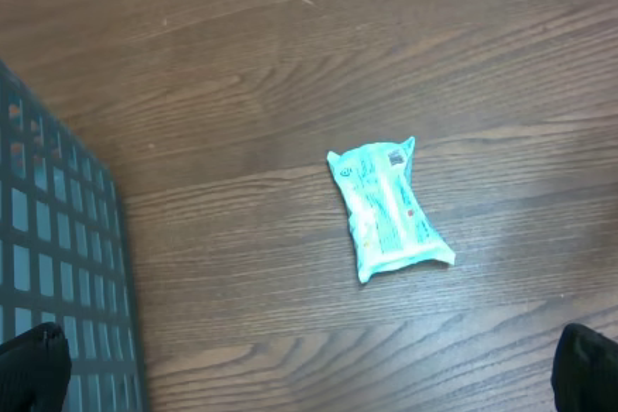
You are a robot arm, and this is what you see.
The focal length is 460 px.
Aligning the TCP with the thin green printed plastic packet at pixel (x=397, y=240) requires a shift to the right.
The approach-axis offset between the TCP and the thin green printed plastic packet at pixel (x=397, y=240) is 10.3 in.
